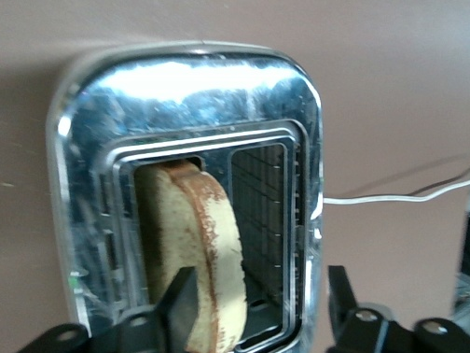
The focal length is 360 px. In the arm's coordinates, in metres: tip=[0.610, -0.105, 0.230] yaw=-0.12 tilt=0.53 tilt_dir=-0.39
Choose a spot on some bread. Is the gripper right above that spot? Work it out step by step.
Bread: pixel (188, 229)
Spot straight below the gripper: (248, 267)
Error right in the image ~ -0.022 m
Error up in the image ~ 0.018 m
Image right, in the arm's axes = (cos(yaw), sin(yaw)) = (cos(-0.12), sin(-0.12)) = (0.993, -0.120)
Image up, in the arm's axes = (-sin(yaw), cos(yaw)) = (0.120, 0.993)
Move = error right * image right + error up * image up = -0.022 * (0.993, -0.120) + 0.018 * (0.120, 0.993) = (-0.020, 0.021) m
Target = tip + move = (0.610, -0.105) + (-0.020, 0.021) = (0.590, -0.084) m
Distance to move = sqrt((-0.020)**2 + 0.021**2) = 0.029 m
Lined up (within 0.02 m)? 0.029 >= 0.02, so no
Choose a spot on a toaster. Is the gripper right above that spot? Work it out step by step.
Toaster: pixel (230, 107)
Spot straight below the gripper: (248, 267)
Error right in the image ~ 0.009 m (as if seen from straight overhead; perspective puts the point's pixel left of the landing spot)
Error up in the image ~ 0.073 m
Image right, in the arm's axes = (cos(yaw), sin(yaw)) = (cos(-0.12), sin(-0.12)) = (0.993, -0.120)
Image up, in the arm's axes = (-sin(yaw), cos(yaw)) = (0.120, 0.993)
Move = error right * image right + error up * image up = 0.009 * (0.993, -0.120) + 0.073 * (0.120, 0.993) = (0.018, 0.071) m
Target = tip + move = (0.610, -0.105) + (0.018, 0.071) = (0.628, -0.034) m
Distance to move = sqrt(0.018**2 + 0.071**2) = 0.073 m
Lined up (within 0.02 m)? 0.073 >= 0.02, so no
